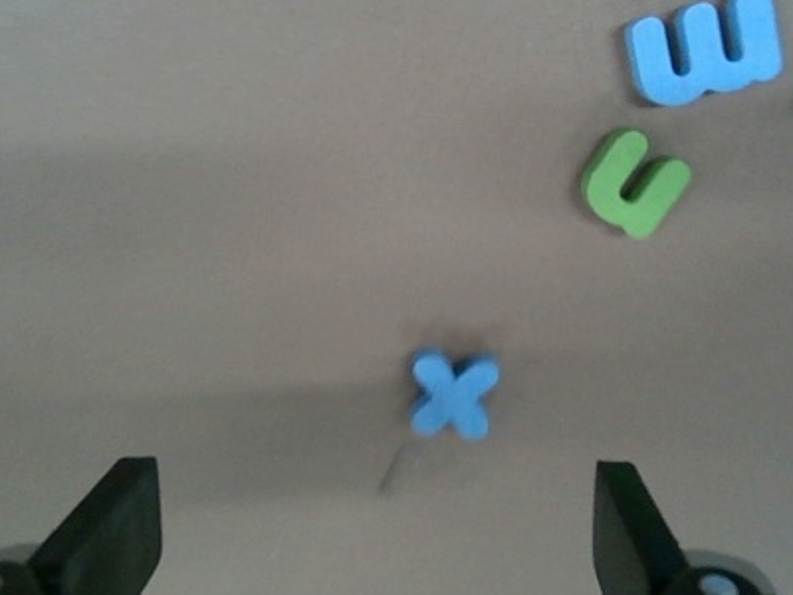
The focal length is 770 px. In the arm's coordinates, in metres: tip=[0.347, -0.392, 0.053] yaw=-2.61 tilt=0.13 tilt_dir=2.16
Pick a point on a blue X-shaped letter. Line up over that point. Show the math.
Blue X-shaped letter: at (451, 395)
Going straight down, the gripper lands at: (387, 382)
Error right in the image ≈ 0.018 m
Error up in the image ≈ -0.001 m
Image right, in the arm's axes = (cos(yaw), sin(yaw)) = (cos(-2.61), sin(-2.61)) = (-0.862, -0.507)
Image up, in the arm's axes = (-sin(yaw), cos(yaw)) = (0.507, -0.862)
Move = error right * image right + error up * image up = 0.018 * (-0.862, -0.507) + (-0.001) * (0.507, -0.862) = (-0.016, -0.008) m
Target = tip + move = (0.347, -0.392) + (-0.016, -0.008) = (0.331, -0.400) m
Length of the move = sqrt((-0.016)^2 + (-0.008)^2) = 0.018 m
Lined up before moving (within 0.02 m)? 0.018 < 0.02, so yes
